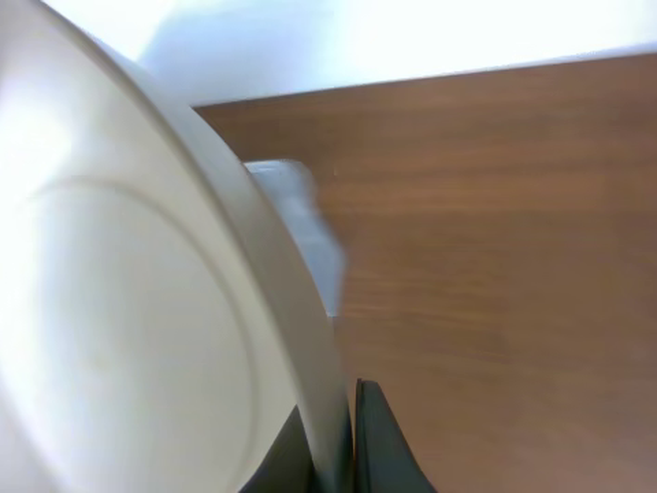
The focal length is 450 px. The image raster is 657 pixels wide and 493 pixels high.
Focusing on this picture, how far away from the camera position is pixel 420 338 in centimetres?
37.9

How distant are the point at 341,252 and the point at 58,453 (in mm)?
301

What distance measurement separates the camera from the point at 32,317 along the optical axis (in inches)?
5.78

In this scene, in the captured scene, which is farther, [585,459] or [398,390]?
[398,390]

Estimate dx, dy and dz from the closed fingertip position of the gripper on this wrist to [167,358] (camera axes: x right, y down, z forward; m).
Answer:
(-0.048, -0.001, 0.038)

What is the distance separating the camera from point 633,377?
1.046 ft

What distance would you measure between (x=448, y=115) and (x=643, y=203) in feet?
0.601

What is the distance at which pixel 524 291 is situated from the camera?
1.185ft

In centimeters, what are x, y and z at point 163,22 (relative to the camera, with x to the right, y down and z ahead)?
(-16.2, -22.0, 43.2)

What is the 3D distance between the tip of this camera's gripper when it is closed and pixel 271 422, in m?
0.035

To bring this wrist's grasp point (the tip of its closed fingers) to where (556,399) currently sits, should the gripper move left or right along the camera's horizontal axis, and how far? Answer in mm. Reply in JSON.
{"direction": "right", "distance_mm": 171}

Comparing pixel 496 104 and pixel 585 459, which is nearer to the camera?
pixel 585 459

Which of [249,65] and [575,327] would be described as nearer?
[575,327]

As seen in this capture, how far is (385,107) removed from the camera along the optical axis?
46.0 centimetres

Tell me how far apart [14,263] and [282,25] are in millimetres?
353

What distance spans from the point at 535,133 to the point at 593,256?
0.121 m

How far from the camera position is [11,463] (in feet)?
0.497

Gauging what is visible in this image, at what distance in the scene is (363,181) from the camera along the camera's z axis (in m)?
0.442

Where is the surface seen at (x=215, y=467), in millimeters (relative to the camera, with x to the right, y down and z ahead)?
(-34, 67, 135)

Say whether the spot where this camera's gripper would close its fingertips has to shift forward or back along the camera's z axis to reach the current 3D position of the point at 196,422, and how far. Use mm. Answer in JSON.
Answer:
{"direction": "forward", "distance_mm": 39}

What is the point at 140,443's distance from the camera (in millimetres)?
144

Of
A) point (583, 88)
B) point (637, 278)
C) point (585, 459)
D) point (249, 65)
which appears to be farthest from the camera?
point (249, 65)

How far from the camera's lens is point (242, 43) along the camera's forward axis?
0.446 meters

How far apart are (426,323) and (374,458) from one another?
328 mm

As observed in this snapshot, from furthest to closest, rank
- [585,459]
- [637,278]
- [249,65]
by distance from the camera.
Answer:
[249,65] > [637,278] > [585,459]

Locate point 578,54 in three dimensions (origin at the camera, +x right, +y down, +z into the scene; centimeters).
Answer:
(22.6, -17.4, 39.8)

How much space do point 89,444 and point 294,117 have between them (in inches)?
16.08
